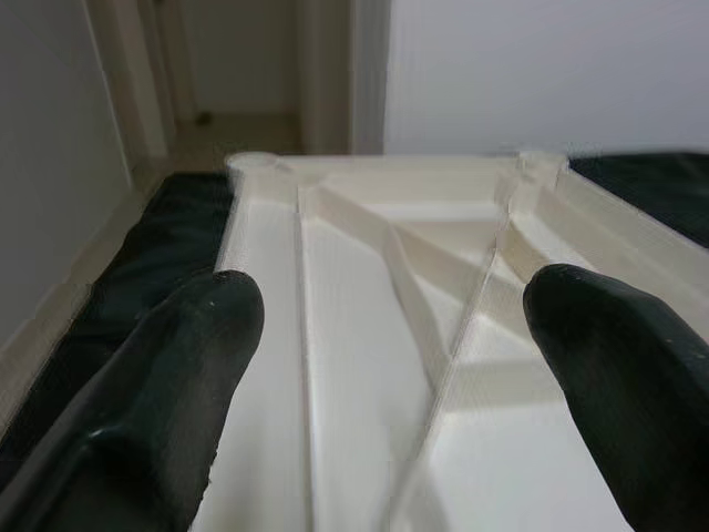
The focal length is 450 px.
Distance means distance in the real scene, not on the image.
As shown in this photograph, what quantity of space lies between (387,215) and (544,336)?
0.324m

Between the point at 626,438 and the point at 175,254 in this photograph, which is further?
the point at 175,254

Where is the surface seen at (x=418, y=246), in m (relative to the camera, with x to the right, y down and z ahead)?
(0.044, -0.014, 0.344)

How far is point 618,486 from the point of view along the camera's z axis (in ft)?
0.236

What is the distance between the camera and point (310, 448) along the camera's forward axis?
0.189 meters

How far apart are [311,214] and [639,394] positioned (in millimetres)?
348

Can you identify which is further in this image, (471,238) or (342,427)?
(471,238)

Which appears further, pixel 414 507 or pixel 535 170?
pixel 535 170

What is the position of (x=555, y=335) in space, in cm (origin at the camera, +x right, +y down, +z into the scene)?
(3.9, 1.4, 9.1)

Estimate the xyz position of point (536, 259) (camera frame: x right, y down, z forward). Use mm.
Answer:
(129, -4, 331)

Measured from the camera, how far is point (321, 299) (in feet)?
0.979

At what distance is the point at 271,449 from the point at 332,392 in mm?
50

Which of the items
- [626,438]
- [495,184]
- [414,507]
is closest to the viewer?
[626,438]

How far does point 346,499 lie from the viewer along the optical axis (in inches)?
6.74

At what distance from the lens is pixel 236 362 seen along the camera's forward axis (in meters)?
0.088

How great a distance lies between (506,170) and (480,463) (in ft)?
1.191

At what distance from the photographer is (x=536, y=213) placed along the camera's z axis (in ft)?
1.400

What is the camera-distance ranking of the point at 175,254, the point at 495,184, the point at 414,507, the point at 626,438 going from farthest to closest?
the point at 495,184 > the point at 175,254 > the point at 414,507 > the point at 626,438

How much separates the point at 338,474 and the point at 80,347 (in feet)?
0.558

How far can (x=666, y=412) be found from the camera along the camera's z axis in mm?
62

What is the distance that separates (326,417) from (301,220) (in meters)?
0.216

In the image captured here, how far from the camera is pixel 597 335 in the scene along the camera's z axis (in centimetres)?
7.7

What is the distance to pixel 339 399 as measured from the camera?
0.723 ft
